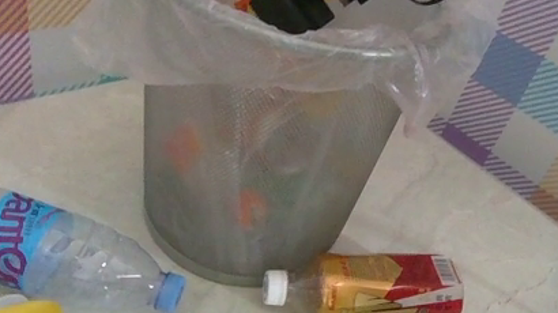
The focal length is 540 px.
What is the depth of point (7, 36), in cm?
60.1
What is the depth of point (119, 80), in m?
0.717
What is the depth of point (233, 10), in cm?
33.3
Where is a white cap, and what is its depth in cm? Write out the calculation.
Position in the image: (276, 278)
Opposite edges: (275, 270), (275, 305)
Size in pixels = 305 - 270 = 35 px
Actual size ≈ 3.0 cm
Depth = focal length × actual size / size in pixels = 540 × 3.0 / 35 = 46.3 cm
